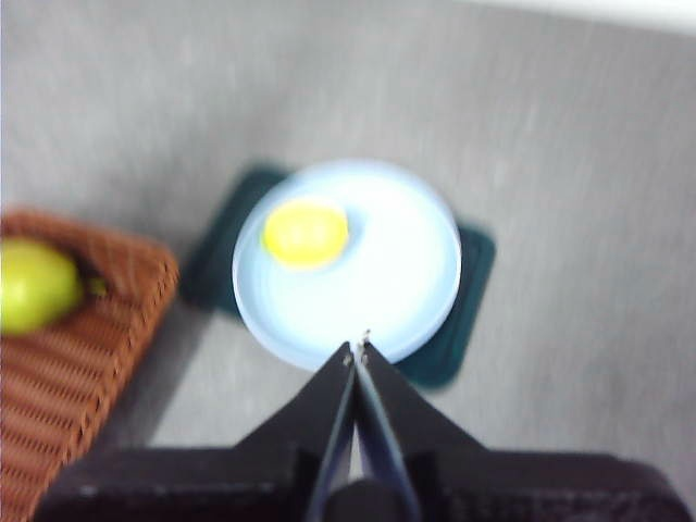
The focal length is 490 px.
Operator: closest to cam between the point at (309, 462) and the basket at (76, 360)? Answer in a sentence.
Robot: Depth-wise, of the point at (309, 462) and the basket at (76, 360), the nearer is the point at (309, 462).
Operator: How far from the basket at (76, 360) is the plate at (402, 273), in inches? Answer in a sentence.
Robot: Measured point to point, the plate at (402, 273) and the basket at (76, 360) are 11.4 in apart.
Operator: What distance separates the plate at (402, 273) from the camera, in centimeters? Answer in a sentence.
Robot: Along the camera's viewing axis, the plate at (402, 273) is 43.8 cm out.
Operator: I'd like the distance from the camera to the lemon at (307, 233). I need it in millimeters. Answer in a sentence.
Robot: The lemon at (307, 233) appears at a camera distance of 411 mm.
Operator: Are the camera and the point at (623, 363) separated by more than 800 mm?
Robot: no
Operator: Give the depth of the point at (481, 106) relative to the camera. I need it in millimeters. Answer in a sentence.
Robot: The distance from the camera to the point at (481, 106) is 546 mm.
